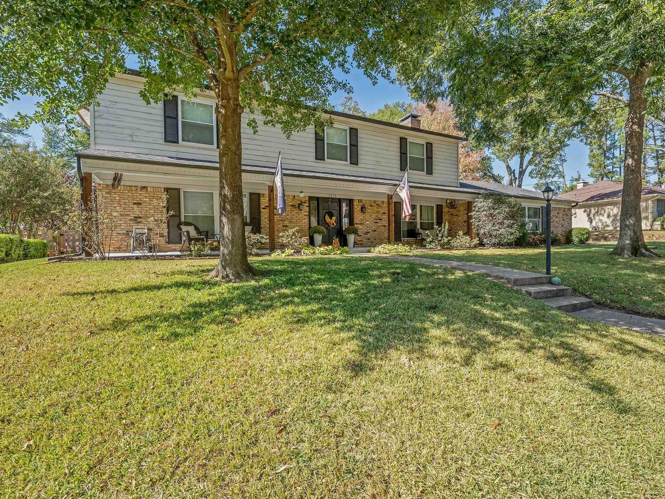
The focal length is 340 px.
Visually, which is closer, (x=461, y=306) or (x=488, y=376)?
(x=488, y=376)

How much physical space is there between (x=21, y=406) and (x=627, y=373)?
540 cm

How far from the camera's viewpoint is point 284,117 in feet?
33.8

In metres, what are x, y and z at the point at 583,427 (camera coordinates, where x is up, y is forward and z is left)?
(-1.36, 2.44, -1.93)

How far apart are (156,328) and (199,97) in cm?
986

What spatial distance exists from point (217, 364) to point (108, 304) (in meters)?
2.53

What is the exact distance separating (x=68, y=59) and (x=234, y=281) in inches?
196

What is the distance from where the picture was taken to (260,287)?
18.5ft

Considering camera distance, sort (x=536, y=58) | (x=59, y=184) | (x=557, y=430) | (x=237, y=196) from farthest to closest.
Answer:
(x=59, y=184), (x=536, y=58), (x=237, y=196), (x=557, y=430)

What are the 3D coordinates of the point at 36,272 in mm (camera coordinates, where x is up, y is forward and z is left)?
(-452, 6998, 5746)

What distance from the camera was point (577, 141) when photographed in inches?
778

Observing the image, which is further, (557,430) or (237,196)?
(237,196)

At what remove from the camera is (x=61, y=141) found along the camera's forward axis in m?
28.9

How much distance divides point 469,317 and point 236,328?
3.08 m

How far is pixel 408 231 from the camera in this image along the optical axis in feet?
52.1

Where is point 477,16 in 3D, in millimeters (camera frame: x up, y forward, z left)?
(6154, 8736, -3878)

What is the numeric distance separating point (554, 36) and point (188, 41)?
7755mm

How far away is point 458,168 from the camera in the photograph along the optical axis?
55.2 feet

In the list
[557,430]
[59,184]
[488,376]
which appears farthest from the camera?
[59,184]

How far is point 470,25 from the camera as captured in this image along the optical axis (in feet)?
24.8

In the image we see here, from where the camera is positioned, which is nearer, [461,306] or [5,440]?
[5,440]

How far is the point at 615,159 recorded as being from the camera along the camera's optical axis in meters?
40.2

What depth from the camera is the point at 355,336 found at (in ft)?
12.9
